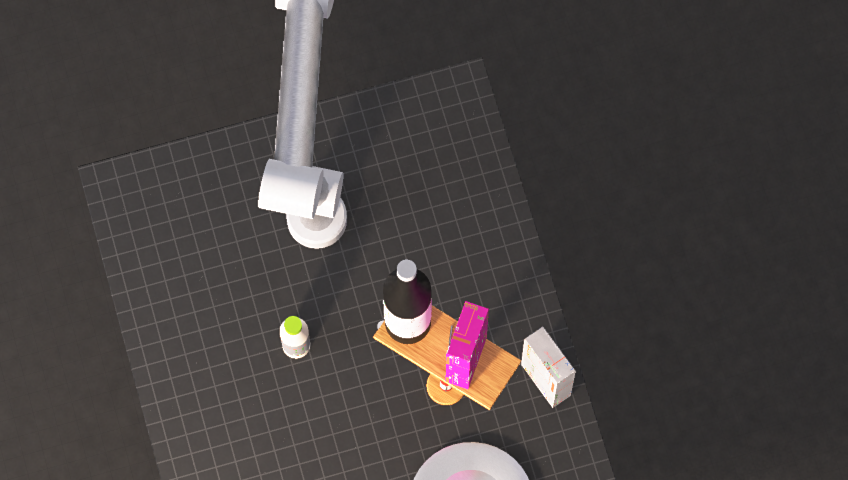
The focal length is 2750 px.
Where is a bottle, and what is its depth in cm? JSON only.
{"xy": [407, 303], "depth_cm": 430.2}
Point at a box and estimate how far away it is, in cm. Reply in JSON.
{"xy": [466, 345], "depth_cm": 431.3}
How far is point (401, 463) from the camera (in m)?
4.69
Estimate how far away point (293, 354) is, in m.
4.72
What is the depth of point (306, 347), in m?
4.71
